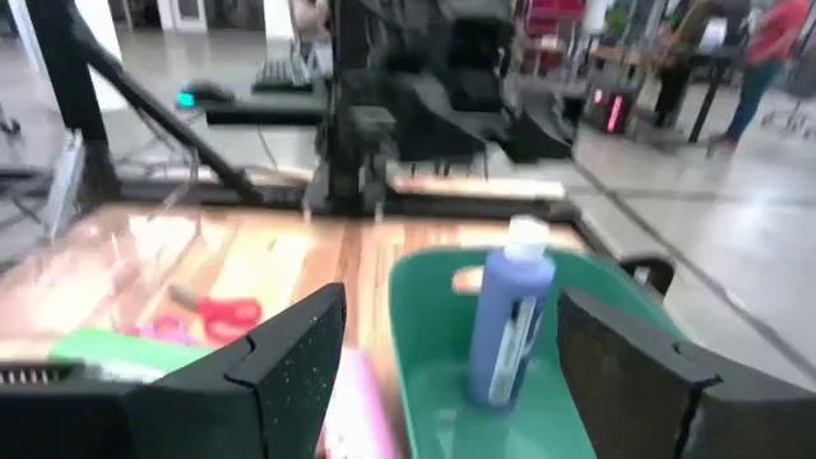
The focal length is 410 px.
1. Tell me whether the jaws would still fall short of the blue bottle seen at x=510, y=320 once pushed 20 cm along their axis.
No.
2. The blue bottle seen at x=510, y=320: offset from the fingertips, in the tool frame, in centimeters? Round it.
6 cm right, 11 cm down, 16 cm forward.
